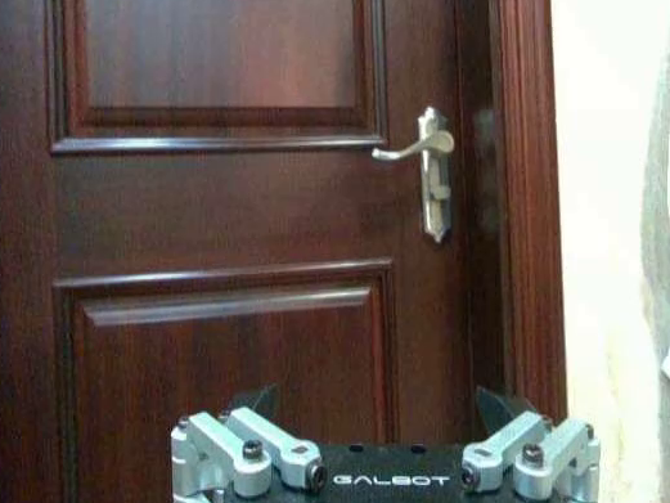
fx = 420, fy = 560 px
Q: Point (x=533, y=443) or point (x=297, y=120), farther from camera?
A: Point (x=297, y=120)
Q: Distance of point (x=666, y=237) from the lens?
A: About 21.6 in
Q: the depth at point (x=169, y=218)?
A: About 21.8 in
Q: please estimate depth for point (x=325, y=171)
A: About 23.0 in
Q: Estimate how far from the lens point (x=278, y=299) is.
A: About 22.5 in
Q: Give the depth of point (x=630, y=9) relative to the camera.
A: About 21.6 in
